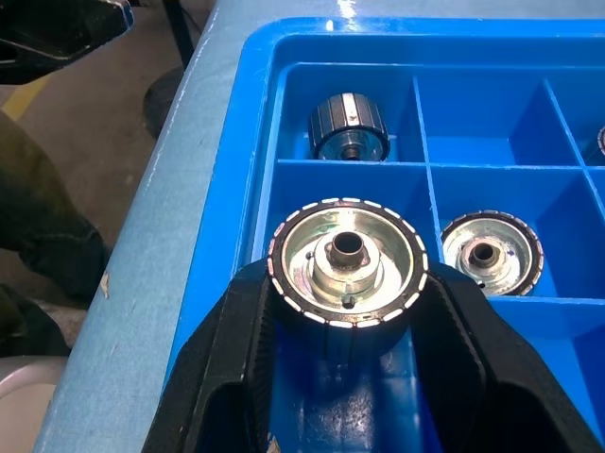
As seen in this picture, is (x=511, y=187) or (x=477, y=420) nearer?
(x=477, y=420)

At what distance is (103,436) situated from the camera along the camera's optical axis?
0.418 feet

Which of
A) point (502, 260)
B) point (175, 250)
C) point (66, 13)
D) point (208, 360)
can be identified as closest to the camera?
point (208, 360)

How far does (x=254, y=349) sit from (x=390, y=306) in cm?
3.3

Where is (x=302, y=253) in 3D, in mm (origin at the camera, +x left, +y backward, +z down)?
(-1, -96, 7)

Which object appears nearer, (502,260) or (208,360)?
(208,360)

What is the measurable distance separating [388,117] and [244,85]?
73 mm

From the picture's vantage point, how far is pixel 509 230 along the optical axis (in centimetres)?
14.3

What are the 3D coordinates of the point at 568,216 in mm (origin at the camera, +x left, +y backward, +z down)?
(-103, -140, -3)

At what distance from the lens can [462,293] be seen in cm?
7.7

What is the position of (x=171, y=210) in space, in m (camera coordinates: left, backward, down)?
(0.061, -0.180, -0.007)

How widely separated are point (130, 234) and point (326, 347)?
12.3 cm

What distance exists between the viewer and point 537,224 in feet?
0.51

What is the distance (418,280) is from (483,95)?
12.1cm

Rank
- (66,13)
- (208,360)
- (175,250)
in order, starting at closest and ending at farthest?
(208,360)
(66,13)
(175,250)

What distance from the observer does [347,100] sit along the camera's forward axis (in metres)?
0.16

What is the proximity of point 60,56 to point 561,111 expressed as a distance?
0.18 meters

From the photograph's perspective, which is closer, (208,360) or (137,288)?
(208,360)

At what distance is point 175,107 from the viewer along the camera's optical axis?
0.22m

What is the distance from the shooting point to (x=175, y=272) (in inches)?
6.37

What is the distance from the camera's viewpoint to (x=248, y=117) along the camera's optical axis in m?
0.13

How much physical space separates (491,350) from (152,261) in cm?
14.1

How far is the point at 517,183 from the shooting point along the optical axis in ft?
0.47
